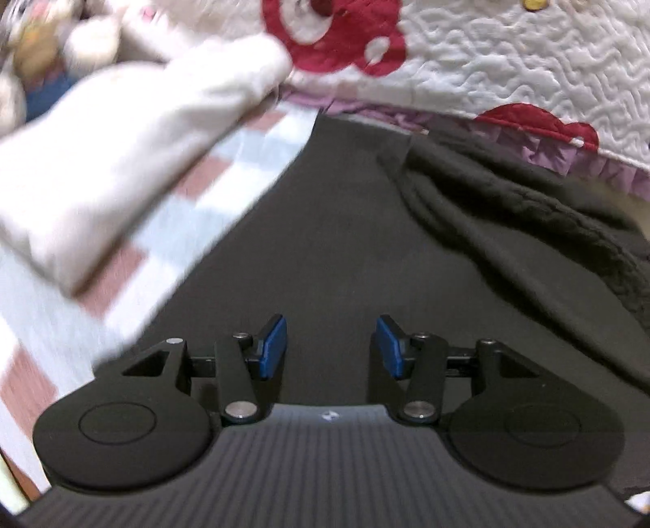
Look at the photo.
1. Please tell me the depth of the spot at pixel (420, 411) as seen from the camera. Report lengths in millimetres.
62
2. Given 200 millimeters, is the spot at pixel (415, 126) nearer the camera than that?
No
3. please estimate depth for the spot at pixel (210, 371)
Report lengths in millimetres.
97
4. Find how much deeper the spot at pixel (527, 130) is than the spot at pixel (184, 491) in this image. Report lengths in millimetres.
254
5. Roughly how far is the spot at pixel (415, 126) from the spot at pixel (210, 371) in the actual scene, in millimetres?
365
